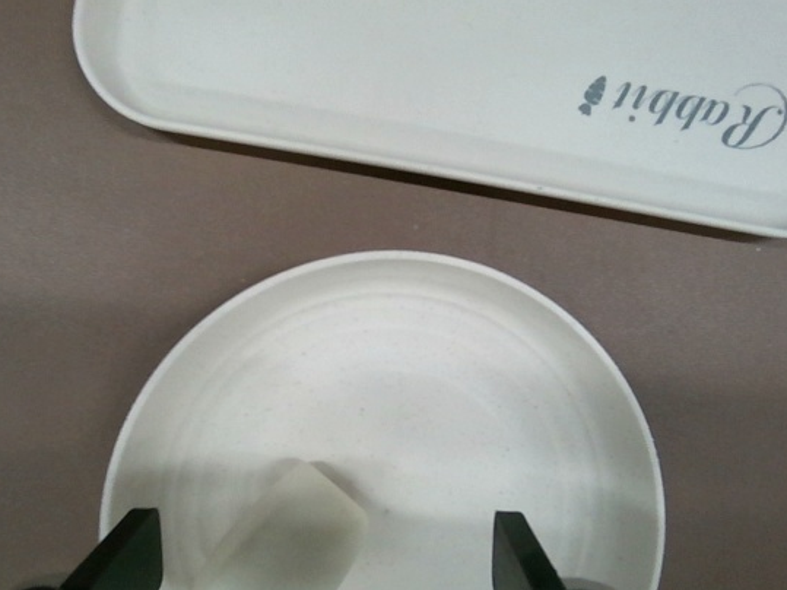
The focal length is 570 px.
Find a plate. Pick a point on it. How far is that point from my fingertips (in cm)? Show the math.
Where the fingertips would meet: pixel (326, 544), depth ~ 16.4 cm
Plate: pixel (443, 390), depth ~ 21.5 cm
Forward = object depth - fingertip depth = 21.5 - 16.4 = 5.1 cm
Right of the fingertips ~ 4.1 cm
Down from the fingertips ~ -3.9 cm
Straight-line distance = sqrt(forward**2 + right**2 + down**2) = sqrt(5.1**2 + 4.1**2 + (-3.9)**2) = 7.6 cm
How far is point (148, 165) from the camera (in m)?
0.206
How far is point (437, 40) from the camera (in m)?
0.210
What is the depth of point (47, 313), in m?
0.205
